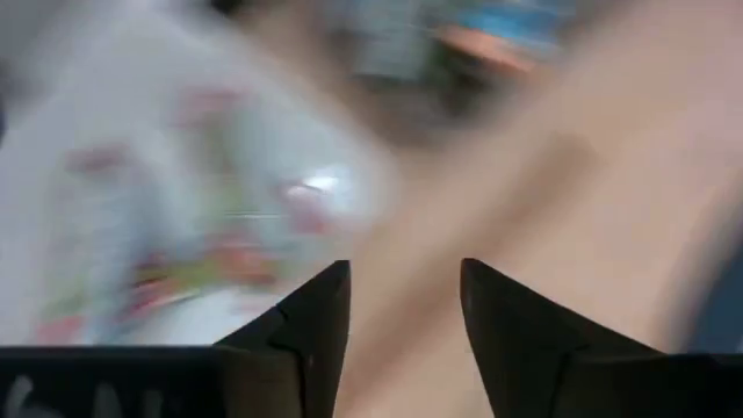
<question>Should the TCP slide left or right to align with the white bin near x=174, y=209?</question>
<answer>left</answer>
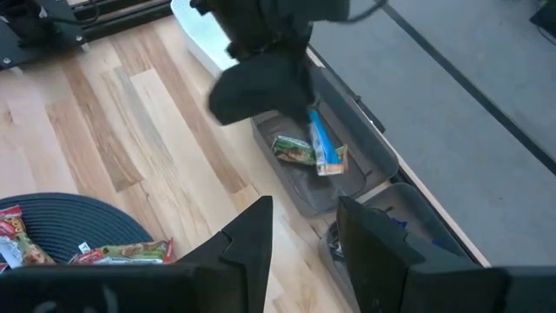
<question>Should the TCP slide left or right to align with the blue bar near x=321, y=148?</question>
<answer>right</answer>
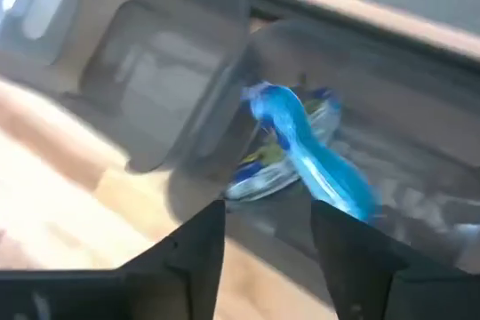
<question>Should the TCP slide left or right to align with the blurred blue bar near x=311, y=160?</question>
<answer>right</answer>
